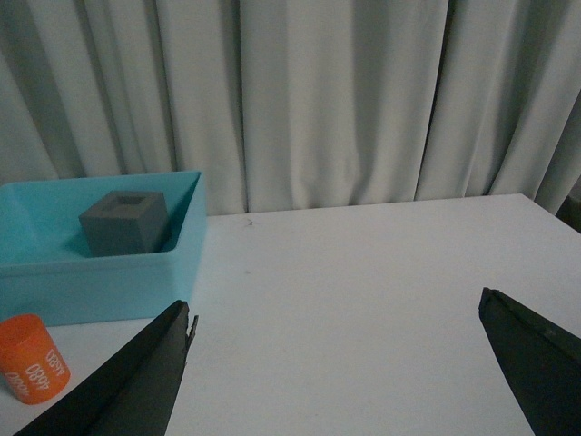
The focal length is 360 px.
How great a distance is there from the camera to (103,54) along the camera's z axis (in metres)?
0.508

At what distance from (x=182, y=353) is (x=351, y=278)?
452mm

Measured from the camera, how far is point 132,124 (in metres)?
0.567

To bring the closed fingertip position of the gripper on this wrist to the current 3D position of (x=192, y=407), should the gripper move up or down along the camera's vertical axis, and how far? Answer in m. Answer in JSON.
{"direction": "down", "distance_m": 0.163}

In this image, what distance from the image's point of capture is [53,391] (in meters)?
0.367

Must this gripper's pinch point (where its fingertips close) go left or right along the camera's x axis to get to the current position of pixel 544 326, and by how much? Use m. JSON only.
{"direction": "right", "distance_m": 0.049}

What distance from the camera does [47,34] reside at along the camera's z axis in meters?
0.487

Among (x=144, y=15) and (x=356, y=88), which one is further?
(x=356, y=88)

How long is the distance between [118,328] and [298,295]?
0.234 meters

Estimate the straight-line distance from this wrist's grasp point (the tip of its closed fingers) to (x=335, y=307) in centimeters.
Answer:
39.0

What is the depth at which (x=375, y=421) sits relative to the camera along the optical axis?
34.4 cm

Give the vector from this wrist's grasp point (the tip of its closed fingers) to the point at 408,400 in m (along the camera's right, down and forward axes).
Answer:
(0.110, 0.157, 0.262)

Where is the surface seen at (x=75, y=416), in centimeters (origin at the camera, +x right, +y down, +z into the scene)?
(-3.7, 3.3, 6.1)

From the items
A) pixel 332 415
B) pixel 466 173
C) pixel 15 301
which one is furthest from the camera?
pixel 466 173

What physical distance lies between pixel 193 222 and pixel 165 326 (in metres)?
0.446

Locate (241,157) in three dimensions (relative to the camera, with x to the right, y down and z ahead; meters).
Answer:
(-0.087, -0.115, 0.643)

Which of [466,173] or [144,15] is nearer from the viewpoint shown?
[144,15]

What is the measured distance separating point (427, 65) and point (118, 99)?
18.65 inches

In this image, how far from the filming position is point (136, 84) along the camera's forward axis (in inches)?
20.74

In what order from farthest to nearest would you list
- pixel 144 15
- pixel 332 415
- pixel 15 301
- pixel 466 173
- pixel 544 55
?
pixel 466 173
pixel 544 55
pixel 144 15
pixel 15 301
pixel 332 415

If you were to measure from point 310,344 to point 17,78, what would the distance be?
1.873ft

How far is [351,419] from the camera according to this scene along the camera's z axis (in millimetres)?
346

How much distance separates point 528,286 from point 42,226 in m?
0.786

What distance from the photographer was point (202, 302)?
1.605 feet

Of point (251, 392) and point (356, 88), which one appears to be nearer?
point (251, 392)

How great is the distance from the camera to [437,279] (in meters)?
0.522

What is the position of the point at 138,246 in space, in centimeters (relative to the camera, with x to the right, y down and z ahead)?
(-22.4, 3.5, 52.9)
